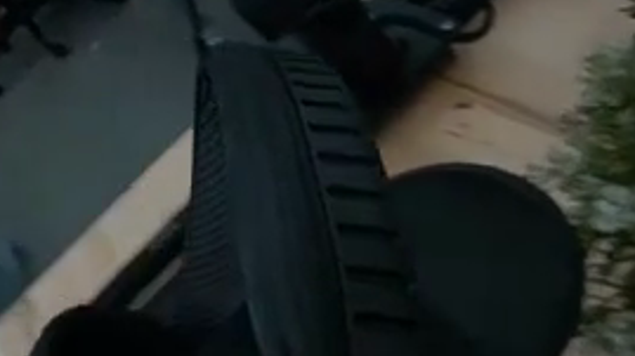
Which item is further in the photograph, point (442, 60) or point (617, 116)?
point (442, 60)

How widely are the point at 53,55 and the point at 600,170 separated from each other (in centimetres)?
317.9

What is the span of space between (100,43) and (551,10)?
2651 millimetres

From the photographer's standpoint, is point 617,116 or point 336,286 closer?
point 336,286

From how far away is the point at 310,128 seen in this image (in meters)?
0.10

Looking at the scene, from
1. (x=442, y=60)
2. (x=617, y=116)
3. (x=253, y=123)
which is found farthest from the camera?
(x=442, y=60)

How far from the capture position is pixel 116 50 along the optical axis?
284.0 cm

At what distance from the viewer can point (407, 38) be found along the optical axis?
1.899ft

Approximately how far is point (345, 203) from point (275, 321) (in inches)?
0.70

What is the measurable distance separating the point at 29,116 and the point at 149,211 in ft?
8.05

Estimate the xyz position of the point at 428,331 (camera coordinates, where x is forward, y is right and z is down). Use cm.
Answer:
(8.7, 1.2, 1.7)

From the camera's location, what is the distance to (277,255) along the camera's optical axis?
0.297 feet

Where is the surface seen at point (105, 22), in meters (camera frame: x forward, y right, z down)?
(3.054, -0.860, -0.628)

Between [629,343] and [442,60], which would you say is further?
[442,60]

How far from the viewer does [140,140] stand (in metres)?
2.33

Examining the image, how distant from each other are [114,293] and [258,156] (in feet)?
1.77

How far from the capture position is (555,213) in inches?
9.37

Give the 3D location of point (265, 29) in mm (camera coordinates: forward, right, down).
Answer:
(532, -37, -103)

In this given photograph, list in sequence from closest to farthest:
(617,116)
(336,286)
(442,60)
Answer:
1. (336,286)
2. (617,116)
3. (442,60)

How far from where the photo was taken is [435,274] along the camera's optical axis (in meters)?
0.24

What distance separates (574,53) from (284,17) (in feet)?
0.64

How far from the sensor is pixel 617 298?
248 mm

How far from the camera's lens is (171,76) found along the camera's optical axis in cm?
247.9
